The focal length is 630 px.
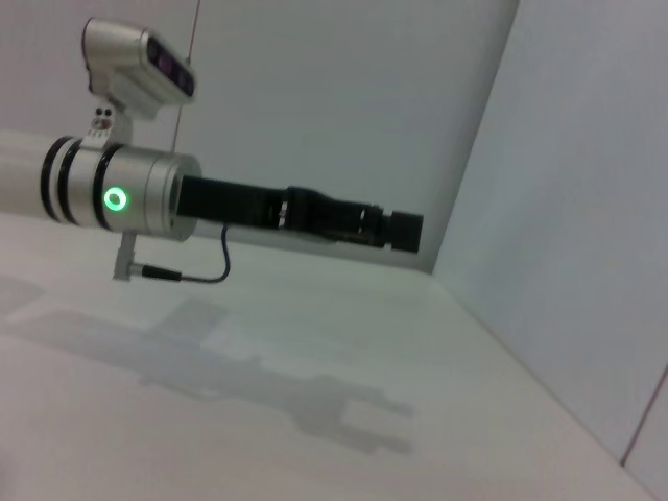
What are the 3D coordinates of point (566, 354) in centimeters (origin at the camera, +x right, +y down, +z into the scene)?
(22.0, 9.9, 62.2)

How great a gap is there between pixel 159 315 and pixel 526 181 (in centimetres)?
41.8

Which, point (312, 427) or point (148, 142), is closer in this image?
point (312, 427)

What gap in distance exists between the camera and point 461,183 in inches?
32.83

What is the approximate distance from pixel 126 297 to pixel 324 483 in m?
0.278

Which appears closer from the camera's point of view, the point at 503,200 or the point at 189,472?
the point at 189,472

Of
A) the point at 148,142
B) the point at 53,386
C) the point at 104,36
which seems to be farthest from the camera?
the point at 148,142

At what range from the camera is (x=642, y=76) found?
56.7 centimetres

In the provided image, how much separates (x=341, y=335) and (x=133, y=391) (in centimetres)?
23.7

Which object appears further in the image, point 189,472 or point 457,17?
point 457,17

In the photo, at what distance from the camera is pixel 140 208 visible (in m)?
0.370

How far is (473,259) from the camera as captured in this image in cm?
79.7

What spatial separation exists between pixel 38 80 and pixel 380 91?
0.375 metres

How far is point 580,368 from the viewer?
1.962ft

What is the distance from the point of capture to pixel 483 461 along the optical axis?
0.515 metres

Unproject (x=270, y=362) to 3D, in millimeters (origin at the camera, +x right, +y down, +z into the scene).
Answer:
(-63, 98, 566)

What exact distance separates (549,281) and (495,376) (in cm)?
11.4

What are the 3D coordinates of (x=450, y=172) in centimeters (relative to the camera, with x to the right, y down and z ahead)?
(14.5, -10.6, 83.9)

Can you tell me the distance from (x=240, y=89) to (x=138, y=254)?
0.711 feet

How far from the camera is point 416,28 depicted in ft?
2.436

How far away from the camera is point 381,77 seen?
0.757 m

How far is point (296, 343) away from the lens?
2.005 feet

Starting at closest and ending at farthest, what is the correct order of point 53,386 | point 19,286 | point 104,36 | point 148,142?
point 104,36
point 53,386
point 19,286
point 148,142
